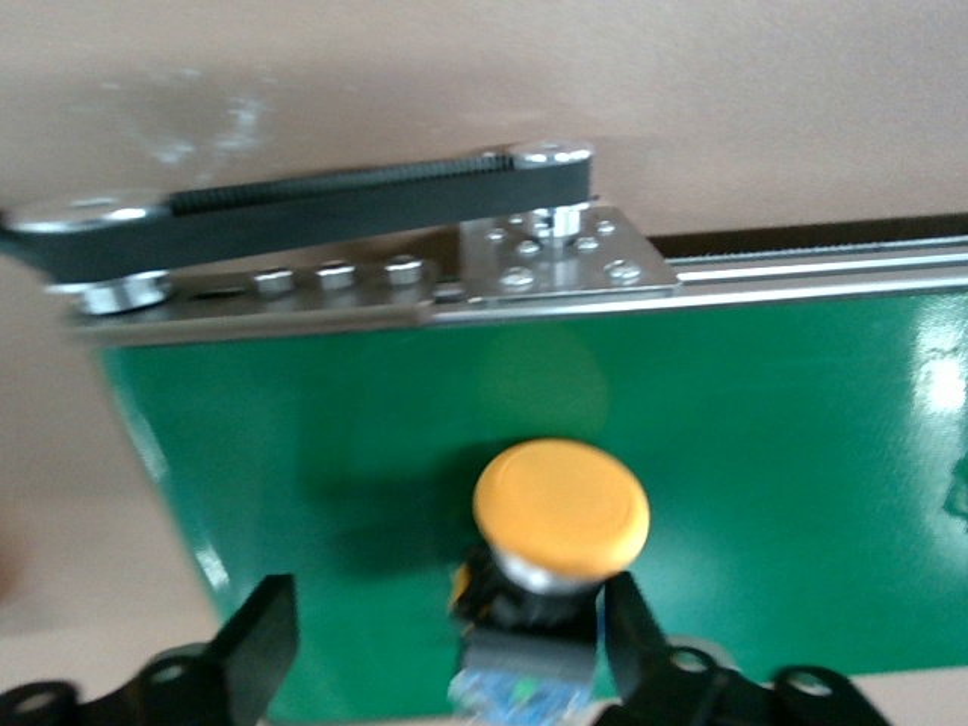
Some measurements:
The orange button at (560,505) width? around 4.1 cm
How far is the orange button at (560,505) from me, looking through this camera? around 13.8 cm
